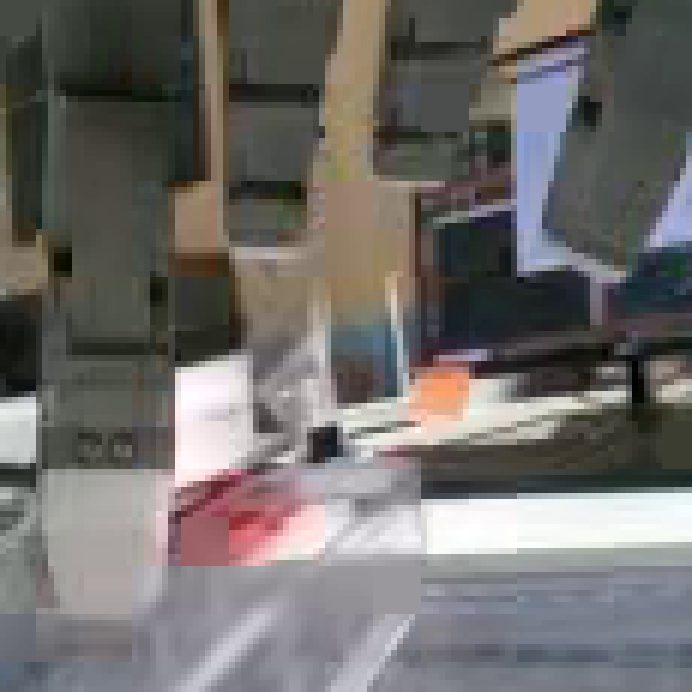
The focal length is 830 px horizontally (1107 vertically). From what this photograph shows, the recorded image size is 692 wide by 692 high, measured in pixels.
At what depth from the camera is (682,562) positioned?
2.363ft

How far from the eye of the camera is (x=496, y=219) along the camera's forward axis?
3.834 feet

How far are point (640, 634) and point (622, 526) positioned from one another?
404mm

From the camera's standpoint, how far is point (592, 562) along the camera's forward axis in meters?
0.743

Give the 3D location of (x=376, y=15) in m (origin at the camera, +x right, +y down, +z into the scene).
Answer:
(0.089, -0.819, 2.869)

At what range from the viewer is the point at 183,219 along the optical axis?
10.199 ft

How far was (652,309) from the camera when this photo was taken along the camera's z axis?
3.508 feet

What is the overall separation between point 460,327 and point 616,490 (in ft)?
1.130

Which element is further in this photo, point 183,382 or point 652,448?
point 183,382

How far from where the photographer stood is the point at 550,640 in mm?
403

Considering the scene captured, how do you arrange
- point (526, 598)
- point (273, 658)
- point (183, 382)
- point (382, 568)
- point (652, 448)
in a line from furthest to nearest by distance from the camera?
point (183, 382) → point (652, 448) → point (526, 598) → point (382, 568) → point (273, 658)

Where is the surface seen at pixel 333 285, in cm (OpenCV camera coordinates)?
(-4.9, -15.4, 294.9)

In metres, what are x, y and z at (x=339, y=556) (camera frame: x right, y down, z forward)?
(-0.003, 0.070, 0.363)

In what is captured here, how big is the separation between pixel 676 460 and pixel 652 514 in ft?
0.356

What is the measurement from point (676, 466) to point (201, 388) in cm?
78.4

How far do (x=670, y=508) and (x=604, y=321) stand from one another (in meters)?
0.321

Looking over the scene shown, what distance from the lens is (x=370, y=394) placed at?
268.5cm

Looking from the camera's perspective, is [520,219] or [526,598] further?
[520,219]

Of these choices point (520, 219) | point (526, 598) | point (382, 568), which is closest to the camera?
point (382, 568)

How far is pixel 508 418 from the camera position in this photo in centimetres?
131.8

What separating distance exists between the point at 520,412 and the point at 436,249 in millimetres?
275

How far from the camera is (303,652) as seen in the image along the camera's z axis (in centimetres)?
33.1

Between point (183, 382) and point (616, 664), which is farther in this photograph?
point (183, 382)
